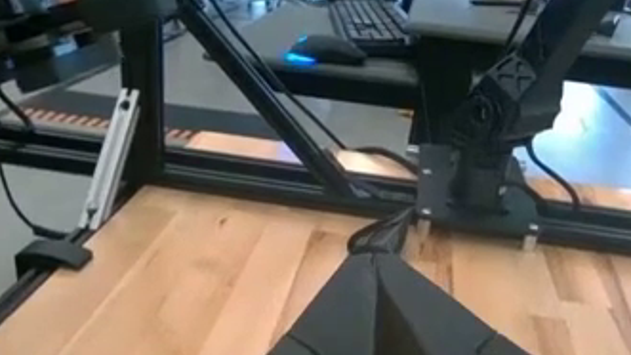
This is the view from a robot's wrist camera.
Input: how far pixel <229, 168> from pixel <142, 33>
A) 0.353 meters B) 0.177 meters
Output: B
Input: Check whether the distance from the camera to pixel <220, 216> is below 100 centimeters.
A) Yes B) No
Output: A
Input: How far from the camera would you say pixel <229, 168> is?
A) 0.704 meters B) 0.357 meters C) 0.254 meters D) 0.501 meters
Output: A
